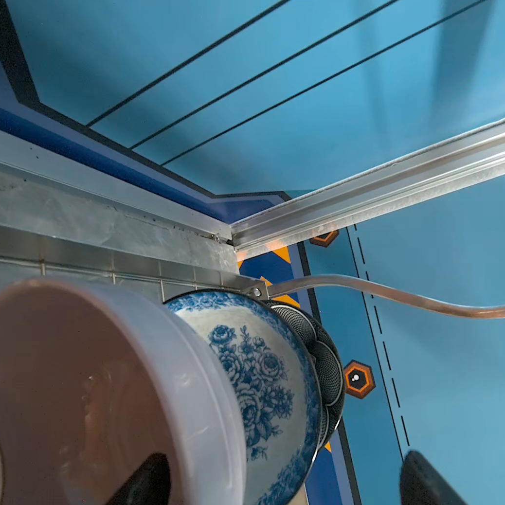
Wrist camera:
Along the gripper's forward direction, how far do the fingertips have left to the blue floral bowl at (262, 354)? 109 mm along the approach axis.
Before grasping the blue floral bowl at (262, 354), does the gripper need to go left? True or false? True.
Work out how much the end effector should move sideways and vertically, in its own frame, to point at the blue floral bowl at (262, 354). The gripper should go 17 mm left and 45 mm down.
